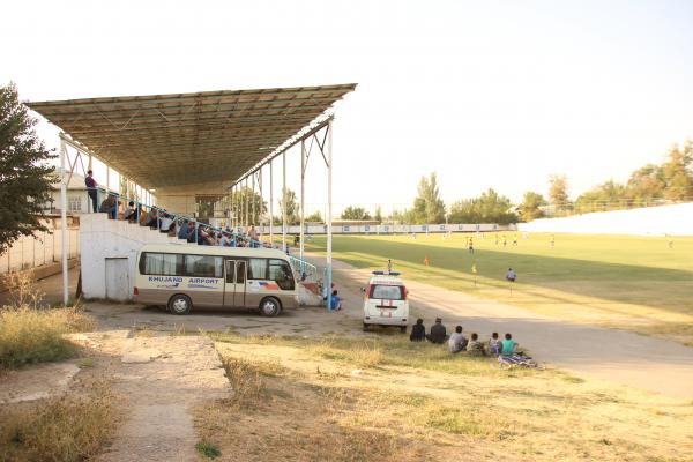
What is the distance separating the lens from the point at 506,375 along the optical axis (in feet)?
42.5

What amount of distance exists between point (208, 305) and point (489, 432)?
14.6 metres

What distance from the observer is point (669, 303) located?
82.6 feet

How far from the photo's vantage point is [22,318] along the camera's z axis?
10.3 metres

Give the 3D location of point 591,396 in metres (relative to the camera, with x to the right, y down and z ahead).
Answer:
(4.80, 3.24, 11.16)

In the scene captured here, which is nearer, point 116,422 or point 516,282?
point 116,422

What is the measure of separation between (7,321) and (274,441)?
6283 millimetres

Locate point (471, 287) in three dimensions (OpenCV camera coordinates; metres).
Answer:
(6.95, 3.11, 31.66)

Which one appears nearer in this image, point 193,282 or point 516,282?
point 193,282

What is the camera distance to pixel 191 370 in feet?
30.7

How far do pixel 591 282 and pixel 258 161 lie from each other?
22.5 metres

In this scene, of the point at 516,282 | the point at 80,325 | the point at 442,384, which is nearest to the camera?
the point at 442,384

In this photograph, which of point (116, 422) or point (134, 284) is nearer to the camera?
point (116, 422)

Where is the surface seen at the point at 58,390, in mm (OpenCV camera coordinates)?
(-3930, 2182, 7781)

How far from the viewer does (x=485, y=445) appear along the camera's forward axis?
7.69 m

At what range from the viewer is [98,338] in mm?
11906

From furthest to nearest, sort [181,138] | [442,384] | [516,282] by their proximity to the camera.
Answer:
1. [516,282]
2. [181,138]
3. [442,384]

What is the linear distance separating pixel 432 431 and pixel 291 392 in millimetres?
2469

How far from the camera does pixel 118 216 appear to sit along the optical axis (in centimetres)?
2344

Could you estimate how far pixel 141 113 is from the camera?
21.1 m

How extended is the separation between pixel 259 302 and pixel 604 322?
12.7 metres

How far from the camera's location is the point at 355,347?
15.1 metres

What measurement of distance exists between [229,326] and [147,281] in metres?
4.04
